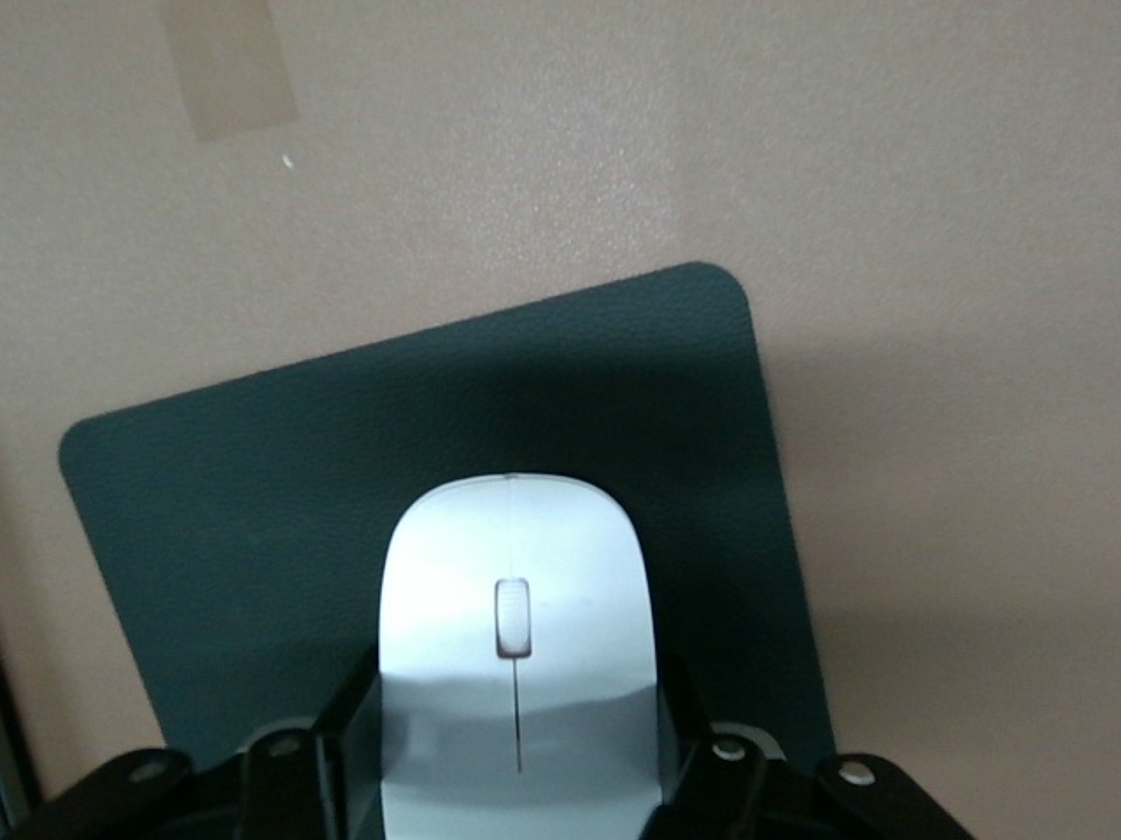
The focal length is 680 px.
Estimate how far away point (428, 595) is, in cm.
14.0
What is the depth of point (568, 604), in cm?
14.0
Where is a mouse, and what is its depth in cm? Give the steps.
Pixel: (519, 660)
Edge pixels: (380, 661), (655, 654)
Apparent span = √((655 − 380)² + (661 − 654)²) = 275 px
Real span ≈ 5.6 cm
Distance from the camera = focal length × real span ÷ apparent span = 680 × 5.6 ÷ 275 = 13.8 cm
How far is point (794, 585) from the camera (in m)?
0.152
